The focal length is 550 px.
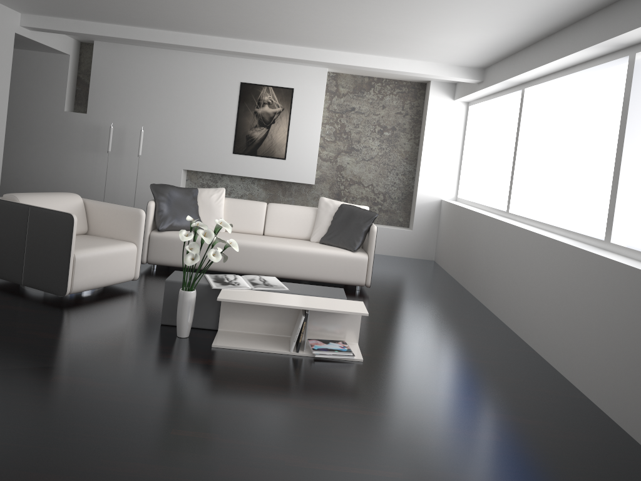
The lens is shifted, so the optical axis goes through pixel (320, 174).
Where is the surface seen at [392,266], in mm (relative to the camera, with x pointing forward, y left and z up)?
(6959, -905, -1163)

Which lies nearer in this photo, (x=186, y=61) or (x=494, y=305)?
(x=494, y=305)

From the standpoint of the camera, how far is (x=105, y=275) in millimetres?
4301

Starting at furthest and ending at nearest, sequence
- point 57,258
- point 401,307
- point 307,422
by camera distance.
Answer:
point 401,307 → point 57,258 → point 307,422

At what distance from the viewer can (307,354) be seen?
3518mm

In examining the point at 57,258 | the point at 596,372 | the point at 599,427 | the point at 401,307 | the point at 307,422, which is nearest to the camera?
the point at 307,422

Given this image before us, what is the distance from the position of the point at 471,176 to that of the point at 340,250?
3089 millimetres

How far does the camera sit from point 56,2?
5515 millimetres

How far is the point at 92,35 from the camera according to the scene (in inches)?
251

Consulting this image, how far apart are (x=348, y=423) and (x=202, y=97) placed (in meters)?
5.76

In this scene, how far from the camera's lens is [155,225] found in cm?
546

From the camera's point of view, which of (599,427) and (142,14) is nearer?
(599,427)

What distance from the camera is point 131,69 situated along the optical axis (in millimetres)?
7651

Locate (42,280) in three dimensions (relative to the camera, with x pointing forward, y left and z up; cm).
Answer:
(407, 205, -79)

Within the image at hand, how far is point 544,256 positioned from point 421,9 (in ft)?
6.97

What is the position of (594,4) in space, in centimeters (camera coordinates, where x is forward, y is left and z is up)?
(368, -183, 114)

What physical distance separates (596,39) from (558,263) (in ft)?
5.23

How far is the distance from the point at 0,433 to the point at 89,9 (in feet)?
14.8

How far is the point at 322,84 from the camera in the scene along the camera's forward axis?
7677 mm

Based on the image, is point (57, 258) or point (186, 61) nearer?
point (57, 258)

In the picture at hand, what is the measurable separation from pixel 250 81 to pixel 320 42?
1947mm

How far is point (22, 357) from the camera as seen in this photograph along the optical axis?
3.01 m

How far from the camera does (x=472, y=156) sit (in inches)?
304
